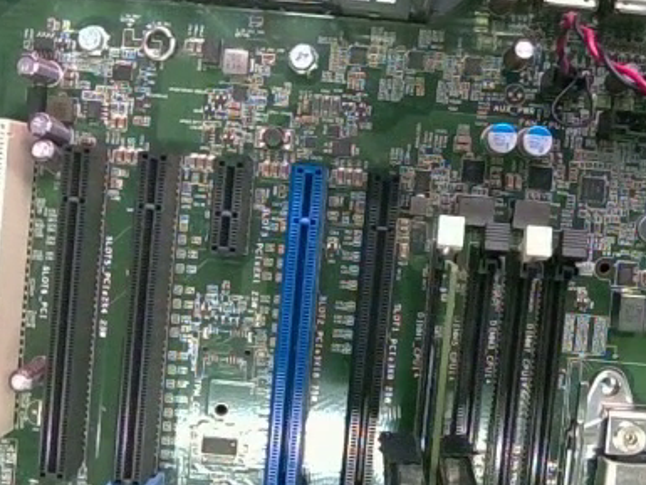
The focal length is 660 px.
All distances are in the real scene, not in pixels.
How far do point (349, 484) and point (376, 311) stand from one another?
0.048 meters

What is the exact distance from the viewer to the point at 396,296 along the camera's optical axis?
0.184 m

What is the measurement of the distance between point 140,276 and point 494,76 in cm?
11.2

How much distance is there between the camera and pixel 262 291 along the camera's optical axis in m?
0.188

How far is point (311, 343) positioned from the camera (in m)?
0.187

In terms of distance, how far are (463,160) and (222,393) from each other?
0.307 feet

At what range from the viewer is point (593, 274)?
0.582ft

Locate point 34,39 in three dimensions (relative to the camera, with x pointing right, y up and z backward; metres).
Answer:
(-0.080, 0.057, -0.190)

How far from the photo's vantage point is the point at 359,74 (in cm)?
18.1

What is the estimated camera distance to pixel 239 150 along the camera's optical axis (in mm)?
186

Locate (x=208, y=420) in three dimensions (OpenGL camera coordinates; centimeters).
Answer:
(-3.1, -5.0, -19.1)

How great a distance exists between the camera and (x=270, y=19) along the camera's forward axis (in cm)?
18.3

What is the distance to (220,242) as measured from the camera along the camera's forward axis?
183 millimetres

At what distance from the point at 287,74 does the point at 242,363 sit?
8.1 centimetres
